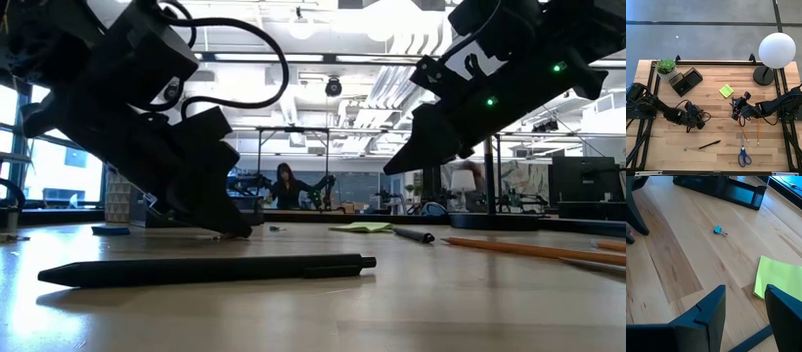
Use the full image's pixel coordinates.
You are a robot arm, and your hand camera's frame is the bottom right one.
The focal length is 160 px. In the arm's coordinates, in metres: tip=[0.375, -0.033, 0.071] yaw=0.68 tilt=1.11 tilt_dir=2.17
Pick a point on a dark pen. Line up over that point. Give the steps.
Dark pen: pixel (747, 339)
Where the gripper would land: (729, 334)
Gap right in the image: about 0.019 m
Gap up in the image: about -0.005 m
Image right, in the arm's axes = (cos(yaw), sin(yaw)) = (cos(0.68), sin(0.68)) = (0.778, 0.629)
Image up, in the arm's axes = (-sin(yaw), cos(yaw)) = (-0.629, 0.778)
Move = gap right * image right + gap up * image up = 0.019 * (0.778, 0.629) + (-0.005) * (-0.629, 0.778) = (0.018, 0.008) m
Goal = tip + move = (0.375, -0.033) + (0.018, 0.008) = (0.393, -0.025) m
Distance to move = sqrt(0.018^2 + 0.008^2) = 0.01970 m
Lined up before the move (within 0.02 m)? 0.01970 < 0.02, so yes
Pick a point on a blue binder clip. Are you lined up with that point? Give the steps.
Blue binder clip: pixel (718, 230)
Where the gripper would land: (729, 334)
Gap right in the image: about -0.025 m
Gap up in the image: about 0.167 m
Image right, in the arm's axes = (cos(yaw), sin(yaw)) = (cos(0.68), sin(0.68)) = (0.778, 0.629)
Image up, in the arm's axes = (-sin(yaw), cos(yaw)) = (-0.629, 0.778)
Move = gap right * image right + gap up * image up = -0.025 * (0.778, 0.629) + 0.167 * (-0.629, 0.778) = (-0.124, 0.114) m
Goal = tip + move = (0.375, -0.033) + (-0.124, 0.114) = (0.251, 0.081) m
Distance to move = sqrt((-0.124)^2 + 0.114^2) = 0.168 m
Lined up (within 0.02 m)? 0.168 >= 0.02, so no
